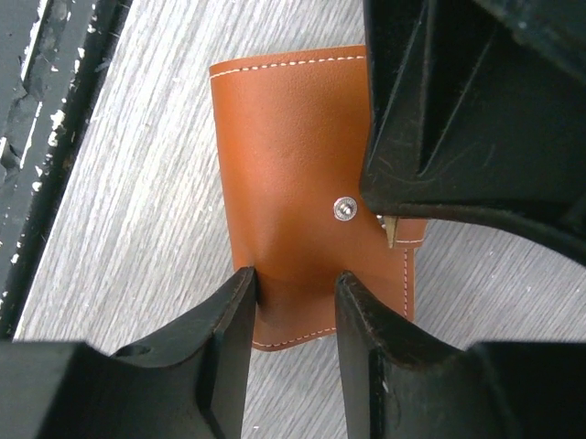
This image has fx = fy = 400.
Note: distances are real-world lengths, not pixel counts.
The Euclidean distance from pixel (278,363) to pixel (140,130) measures twelve centimetres.
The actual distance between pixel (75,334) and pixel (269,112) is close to fourteen centimetres.
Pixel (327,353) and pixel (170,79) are fourteen centimetres apart.
